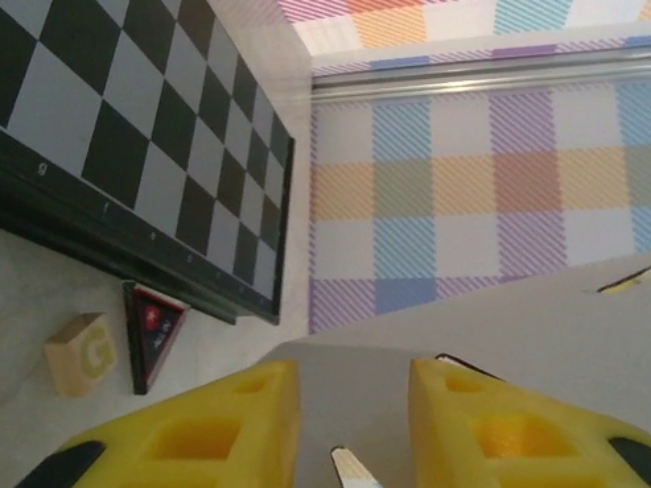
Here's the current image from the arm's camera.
As the camera sees it, are both 'the gripper isn't right of the small wooden block at pixel (81, 354)' and 'the small wooden block at pixel (81, 354) isn't left of the gripper' true? no
Gust hitting the black-and-white chessboard at pixel (108, 99) on its centre-facing side: would it move left or right in the photo? left
